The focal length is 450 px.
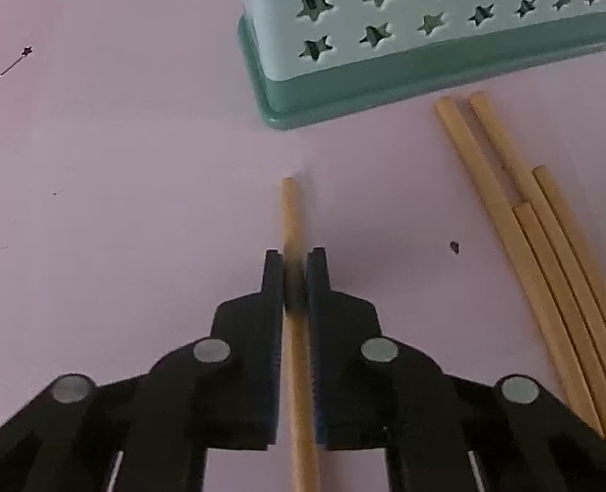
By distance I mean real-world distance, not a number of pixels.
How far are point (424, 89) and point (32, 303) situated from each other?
0.501ft

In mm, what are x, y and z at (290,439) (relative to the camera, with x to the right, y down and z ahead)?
(-3, 55, 120)

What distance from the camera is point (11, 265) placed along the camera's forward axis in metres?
0.135

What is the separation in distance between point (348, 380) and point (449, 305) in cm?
6.0

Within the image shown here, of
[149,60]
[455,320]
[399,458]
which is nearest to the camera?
[399,458]

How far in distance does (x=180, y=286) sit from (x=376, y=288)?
0.189ft

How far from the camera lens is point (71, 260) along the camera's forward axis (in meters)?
0.135

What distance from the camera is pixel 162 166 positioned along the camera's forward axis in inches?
5.66

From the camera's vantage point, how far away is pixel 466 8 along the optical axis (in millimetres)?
115

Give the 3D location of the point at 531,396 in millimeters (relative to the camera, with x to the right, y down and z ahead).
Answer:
(40, 29, 71)

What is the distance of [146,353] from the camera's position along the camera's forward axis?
0.128 m

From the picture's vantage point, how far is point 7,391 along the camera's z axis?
123 millimetres

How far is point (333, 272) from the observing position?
0.134m

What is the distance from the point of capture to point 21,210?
14.0cm

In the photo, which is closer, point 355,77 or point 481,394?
point 481,394

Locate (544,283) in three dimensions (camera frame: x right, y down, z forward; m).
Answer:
(0.074, 0.015, 0.126)

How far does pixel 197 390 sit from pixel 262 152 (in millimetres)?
89

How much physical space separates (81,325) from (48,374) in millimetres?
21

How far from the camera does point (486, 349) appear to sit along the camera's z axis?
0.126m

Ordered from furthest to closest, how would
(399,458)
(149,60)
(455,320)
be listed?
1. (149,60)
2. (455,320)
3. (399,458)

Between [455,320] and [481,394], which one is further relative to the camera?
[455,320]

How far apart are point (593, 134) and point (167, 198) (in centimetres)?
15.7

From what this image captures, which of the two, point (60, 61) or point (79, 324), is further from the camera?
point (60, 61)
